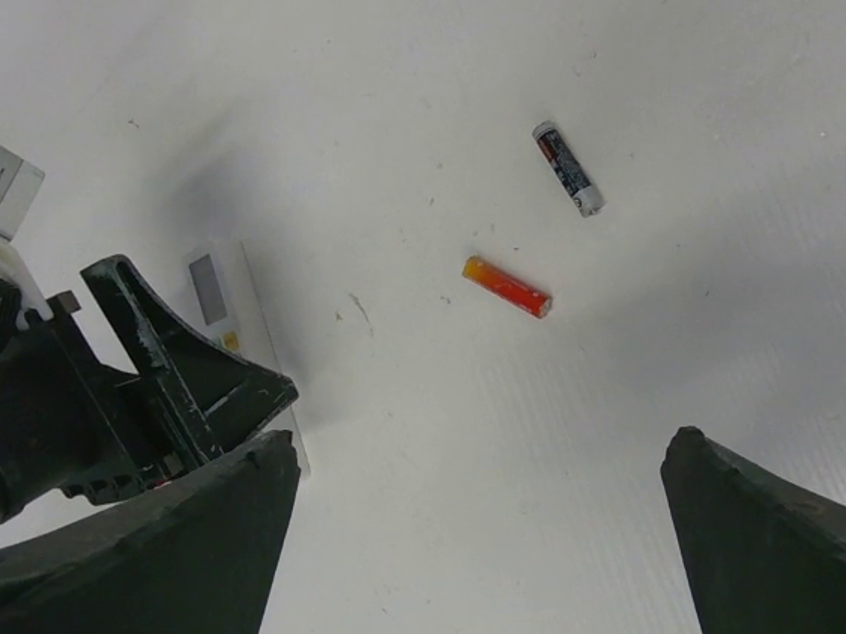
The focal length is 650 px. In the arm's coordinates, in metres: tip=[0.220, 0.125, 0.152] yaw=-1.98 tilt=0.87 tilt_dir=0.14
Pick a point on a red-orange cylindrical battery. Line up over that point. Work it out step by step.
Red-orange cylindrical battery: at (481, 271)
Going straight down, the gripper lands at: (665, 358)
Offset right in the image: about -0.084 m
Offset up in the image: about 0.035 m
Image right, in the arm's axes = (cos(yaw), sin(yaw)) = (cos(-1.98), sin(-1.98)) = (-0.398, -0.917)
Image up, in the arm's axes = (-sin(yaw), cos(yaw)) = (0.917, -0.398)
Move = offset right * image right + offset up * image up = -0.084 * (-0.398, -0.917) + 0.035 * (0.917, -0.398) = (0.066, 0.063) m
Goal = tip + move = (0.220, 0.125) + (0.066, 0.063) = (0.286, 0.188) m
Distance to move = sqrt(0.066^2 + 0.063^2) = 0.091 m
Lined up before the move (within 0.02 m)? 0.091 >= 0.02, so no
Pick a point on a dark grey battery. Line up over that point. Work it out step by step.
Dark grey battery: at (570, 173)
Going straight down, the gripper lands at: (665, 358)
Offset right in the image: about -0.040 m
Offset up in the image: about 0.075 m
Image right, in the arm's axes = (cos(yaw), sin(yaw)) = (cos(-1.98), sin(-1.98)) = (-0.398, -0.917)
Image up, in the arm's axes = (-sin(yaw), cos(yaw)) = (0.917, -0.398)
Move = offset right * image right + offset up * image up = -0.040 * (-0.398, -0.917) + 0.075 * (0.917, -0.398) = (0.085, 0.007) m
Goal = tip + move = (0.220, 0.125) + (0.085, 0.007) = (0.305, 0.132) m
Distance to move = sqrt(0.085^2 + 0.007^2) = 0.085 m
Lined up before the move (within 0.02 m)? 0.085 >= 0.02, so no
